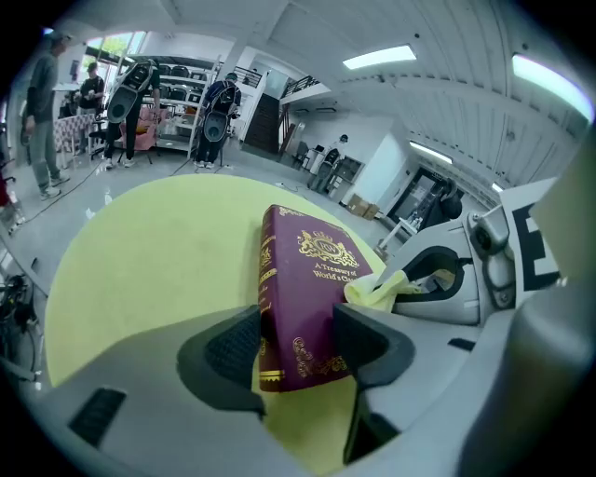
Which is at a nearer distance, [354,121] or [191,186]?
[191,186]

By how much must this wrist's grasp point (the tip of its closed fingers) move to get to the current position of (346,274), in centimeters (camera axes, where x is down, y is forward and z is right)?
(-0.7, 5.3, 5.3)

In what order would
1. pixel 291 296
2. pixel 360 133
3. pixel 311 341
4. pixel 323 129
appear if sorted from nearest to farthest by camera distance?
pixel 311 341, pixel 291 296, pixel 360 133, pixel 323 129

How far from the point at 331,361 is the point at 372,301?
6.4cm

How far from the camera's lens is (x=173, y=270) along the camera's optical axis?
115mm

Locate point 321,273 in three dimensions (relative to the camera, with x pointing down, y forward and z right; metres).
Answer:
(0.039, 0.145, 0.026)

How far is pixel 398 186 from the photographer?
392.3cm

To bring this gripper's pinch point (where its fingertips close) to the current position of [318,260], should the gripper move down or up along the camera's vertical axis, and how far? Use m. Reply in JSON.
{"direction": "up", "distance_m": 0.026}

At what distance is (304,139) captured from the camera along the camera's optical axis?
4.912m

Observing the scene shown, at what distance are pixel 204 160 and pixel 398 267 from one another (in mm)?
2785

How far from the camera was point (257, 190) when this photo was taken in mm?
350

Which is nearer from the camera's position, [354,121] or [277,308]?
[277,308]

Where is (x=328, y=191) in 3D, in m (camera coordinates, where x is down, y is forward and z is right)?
(-1.312, 3.841, 0.895)

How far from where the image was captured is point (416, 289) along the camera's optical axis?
104 mm

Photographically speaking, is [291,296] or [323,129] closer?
[291,296]

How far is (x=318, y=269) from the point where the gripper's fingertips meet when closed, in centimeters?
4.4

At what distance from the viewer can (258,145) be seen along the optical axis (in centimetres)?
432.4

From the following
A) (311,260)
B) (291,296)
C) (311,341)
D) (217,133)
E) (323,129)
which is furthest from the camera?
(323,129)

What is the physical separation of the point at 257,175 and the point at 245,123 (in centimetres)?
275.6

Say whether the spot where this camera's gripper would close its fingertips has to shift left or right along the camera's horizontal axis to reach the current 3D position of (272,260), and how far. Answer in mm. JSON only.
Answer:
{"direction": "left", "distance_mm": 32}

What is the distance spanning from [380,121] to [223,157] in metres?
3.895

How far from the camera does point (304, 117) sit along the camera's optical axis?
16.174ft

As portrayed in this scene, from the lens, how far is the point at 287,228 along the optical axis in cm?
18.2

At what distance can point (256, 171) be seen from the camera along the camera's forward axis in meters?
2.785

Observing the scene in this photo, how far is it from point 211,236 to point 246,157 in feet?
11.211

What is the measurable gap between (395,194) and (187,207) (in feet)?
17.956

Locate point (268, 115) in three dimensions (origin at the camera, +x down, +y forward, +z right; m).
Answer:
(-4.571, 4.229, -1.067)
